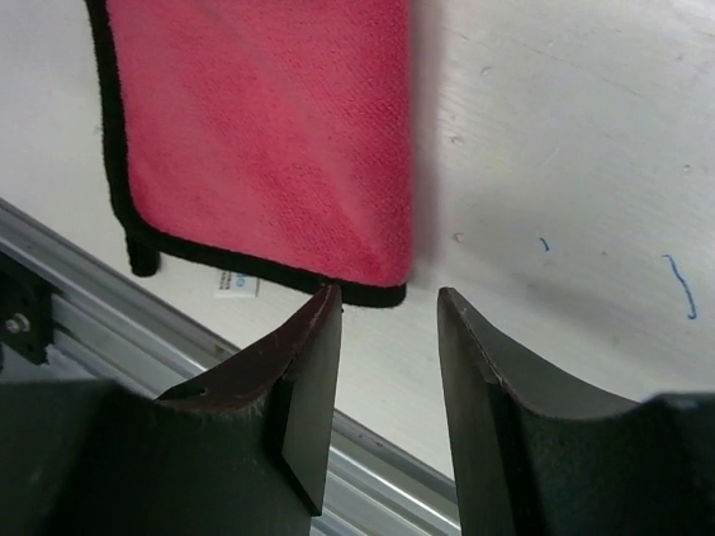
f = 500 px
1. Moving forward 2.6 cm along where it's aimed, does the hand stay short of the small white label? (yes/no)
yes
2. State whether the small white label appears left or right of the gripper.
left
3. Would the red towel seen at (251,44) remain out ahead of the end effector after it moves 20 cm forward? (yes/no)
no
